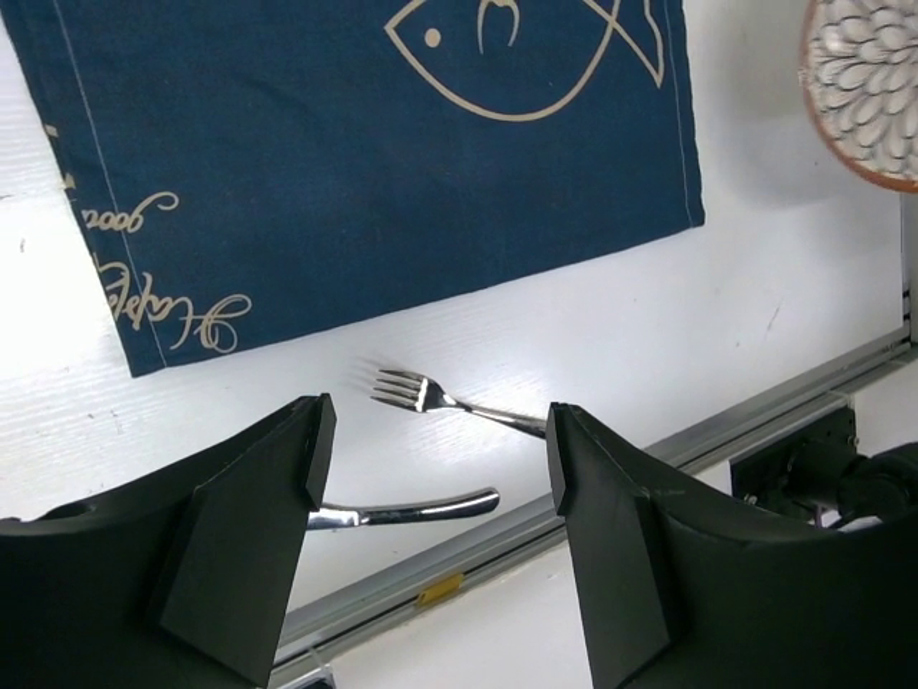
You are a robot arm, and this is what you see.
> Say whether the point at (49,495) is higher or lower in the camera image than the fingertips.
The point at (49,495) is lower in the camera image.
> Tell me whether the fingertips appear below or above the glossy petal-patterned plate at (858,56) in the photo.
In the photo, the fingertips are below the glossy petal-patterned plate at (858,56).
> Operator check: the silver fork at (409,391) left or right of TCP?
left
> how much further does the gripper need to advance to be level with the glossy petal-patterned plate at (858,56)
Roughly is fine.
Roughly 33 centimeters.
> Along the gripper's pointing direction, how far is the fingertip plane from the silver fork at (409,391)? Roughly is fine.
Looks like 15 centimeters.
